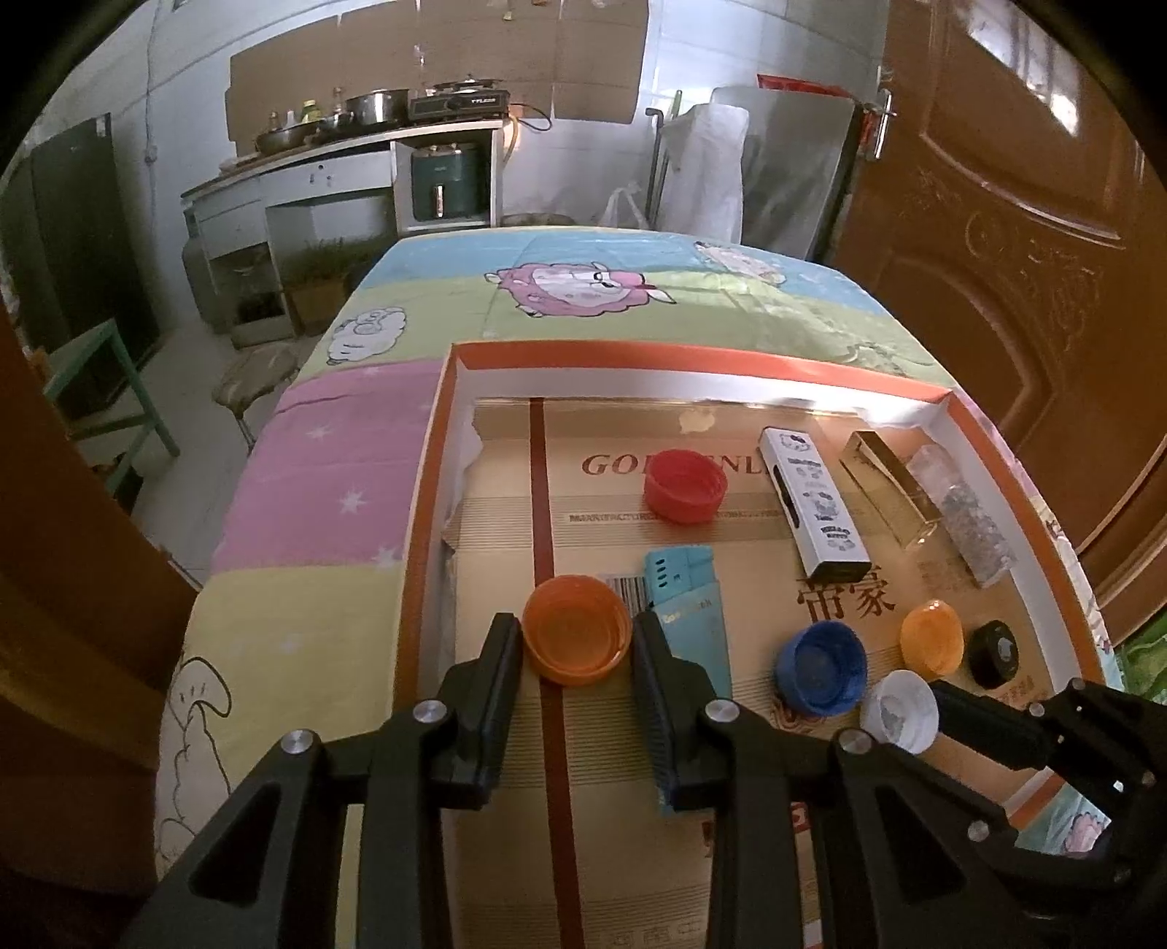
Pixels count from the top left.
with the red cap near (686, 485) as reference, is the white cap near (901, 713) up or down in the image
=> down
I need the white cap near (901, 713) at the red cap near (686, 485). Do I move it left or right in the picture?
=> left
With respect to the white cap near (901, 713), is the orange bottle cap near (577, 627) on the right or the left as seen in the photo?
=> left
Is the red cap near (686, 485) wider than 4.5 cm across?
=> No
